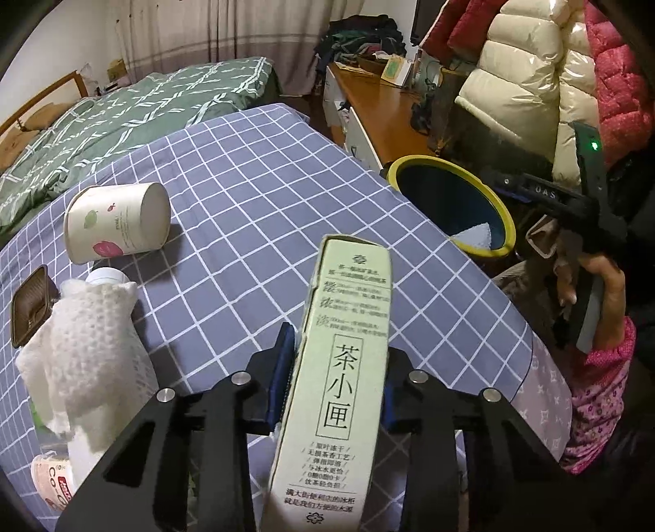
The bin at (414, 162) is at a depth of 40 cm.
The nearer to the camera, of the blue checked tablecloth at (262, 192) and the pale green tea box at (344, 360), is the pale green tea box.
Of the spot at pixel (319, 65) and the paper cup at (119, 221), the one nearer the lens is the paper cup at (119, 221).
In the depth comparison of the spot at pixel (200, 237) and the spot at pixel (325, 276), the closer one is the spot at pixel (325, 276).
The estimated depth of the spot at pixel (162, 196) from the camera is 17 cm.
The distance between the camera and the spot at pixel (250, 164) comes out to 24 cm.
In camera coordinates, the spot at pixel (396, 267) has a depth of 19 cm.
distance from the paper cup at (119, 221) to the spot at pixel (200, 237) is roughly 7 cm
